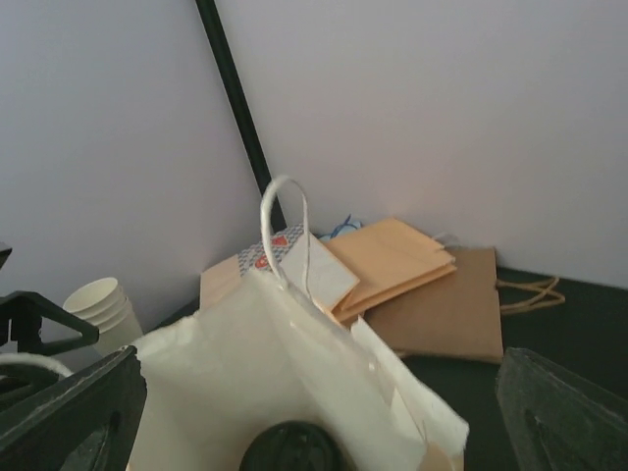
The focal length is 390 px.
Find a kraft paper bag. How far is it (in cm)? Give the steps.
Position in the image: (447, 318)
Edges: (371, 309), (498, 305)
Size in the image = √((498 − 371)² + (309 − 305)²) = 127 px
Actual size ≈ 18.7 cm
Depth = focal length × actual size / size in the image = 390 × 18.7 / 127 = 57.4 cm
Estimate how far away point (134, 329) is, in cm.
64.8
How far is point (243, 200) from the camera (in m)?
0.990
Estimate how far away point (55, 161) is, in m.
0.687
